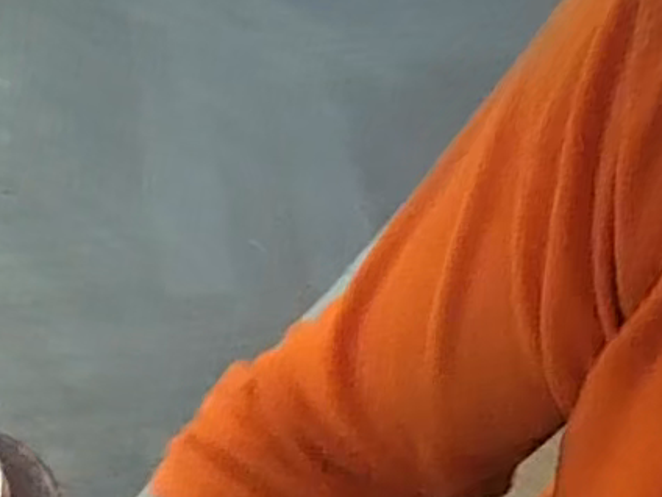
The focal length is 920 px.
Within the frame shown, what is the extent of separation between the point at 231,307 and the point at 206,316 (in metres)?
0.062

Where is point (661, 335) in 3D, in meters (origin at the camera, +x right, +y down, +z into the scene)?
(0.081, 0.021, 0.233)

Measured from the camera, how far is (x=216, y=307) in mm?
1873

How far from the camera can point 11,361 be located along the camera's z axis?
5.361 feet

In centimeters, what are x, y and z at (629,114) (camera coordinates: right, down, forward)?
(7.1, -3.2, 22.6)

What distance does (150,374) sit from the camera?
1696 millimetres

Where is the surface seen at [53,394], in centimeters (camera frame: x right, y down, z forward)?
(-48.8, 25.7, 159.9)

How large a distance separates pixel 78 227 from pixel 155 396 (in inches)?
17.79

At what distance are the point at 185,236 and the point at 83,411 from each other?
1.692ft

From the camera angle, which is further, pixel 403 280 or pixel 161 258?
pixel 161 258

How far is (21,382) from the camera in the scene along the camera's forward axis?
1.604 metres

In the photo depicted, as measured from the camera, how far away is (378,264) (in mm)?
334

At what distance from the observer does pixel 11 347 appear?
1.664m

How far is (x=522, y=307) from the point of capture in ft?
0.897

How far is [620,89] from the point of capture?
0.747ft

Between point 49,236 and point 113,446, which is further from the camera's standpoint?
point 49,236

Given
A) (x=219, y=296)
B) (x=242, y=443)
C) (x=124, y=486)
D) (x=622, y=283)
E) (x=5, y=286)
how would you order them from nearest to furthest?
1. (x=622, y=283)
2. (x=242, y=443)
3. (x=124, y=486)
4. (x=5, y=286)
5. (x=219, y=296)

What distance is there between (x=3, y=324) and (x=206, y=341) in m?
0.383

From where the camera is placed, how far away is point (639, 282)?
0.235 m

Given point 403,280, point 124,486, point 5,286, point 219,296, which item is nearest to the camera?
point 403,280

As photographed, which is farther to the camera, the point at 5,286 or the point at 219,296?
the point at 219,296

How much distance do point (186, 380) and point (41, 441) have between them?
28.5 centimetres
